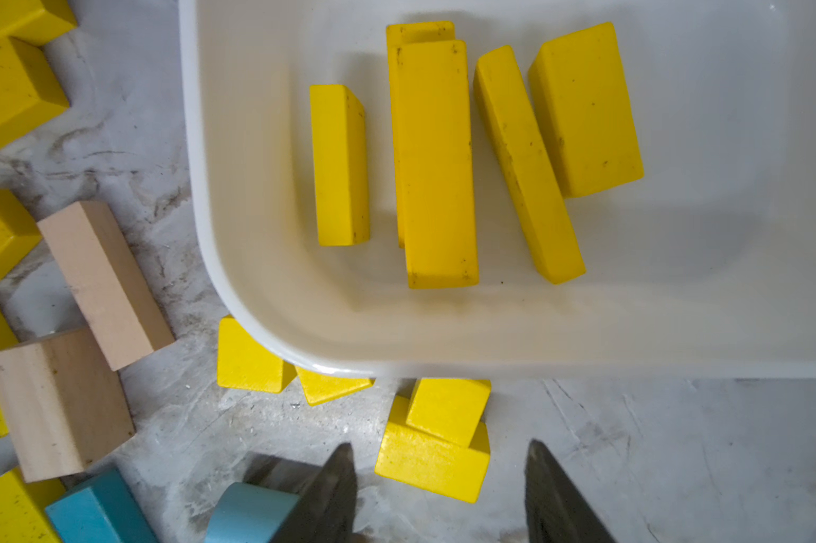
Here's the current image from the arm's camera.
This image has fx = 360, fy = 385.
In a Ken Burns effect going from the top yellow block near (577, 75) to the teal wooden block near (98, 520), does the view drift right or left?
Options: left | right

left

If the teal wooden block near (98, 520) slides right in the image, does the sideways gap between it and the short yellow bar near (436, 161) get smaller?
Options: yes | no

yes

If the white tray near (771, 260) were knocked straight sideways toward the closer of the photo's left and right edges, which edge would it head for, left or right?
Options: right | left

right

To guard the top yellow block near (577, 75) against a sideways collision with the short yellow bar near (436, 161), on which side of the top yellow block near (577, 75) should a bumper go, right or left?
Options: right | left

left

